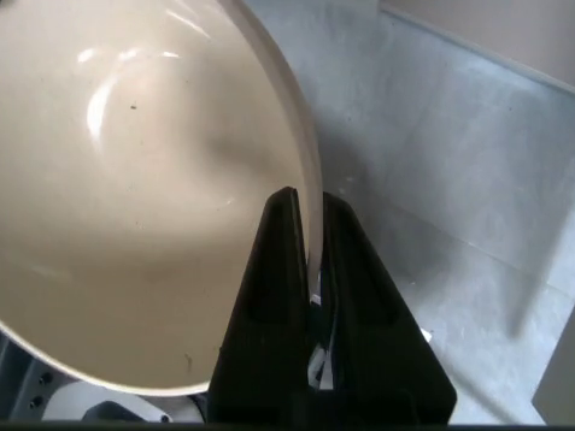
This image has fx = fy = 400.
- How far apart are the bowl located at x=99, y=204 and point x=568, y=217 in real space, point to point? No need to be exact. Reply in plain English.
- Straight line: 70 cm.
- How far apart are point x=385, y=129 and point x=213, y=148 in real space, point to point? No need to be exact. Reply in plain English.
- Straight line: 56 cm.
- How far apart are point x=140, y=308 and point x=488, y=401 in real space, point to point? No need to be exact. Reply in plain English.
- Straight line: 74 cm.
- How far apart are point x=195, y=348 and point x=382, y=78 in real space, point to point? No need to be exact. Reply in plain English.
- Straight line: 62 cm.
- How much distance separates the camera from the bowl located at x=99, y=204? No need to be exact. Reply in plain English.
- 17 cm.
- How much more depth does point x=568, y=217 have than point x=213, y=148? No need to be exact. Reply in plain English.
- The gap is 47 cm.
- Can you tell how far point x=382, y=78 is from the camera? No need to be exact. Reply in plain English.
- Roughly 66 cm from the viewpoint.
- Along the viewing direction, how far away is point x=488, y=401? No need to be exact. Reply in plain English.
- The depth is 70 cm.
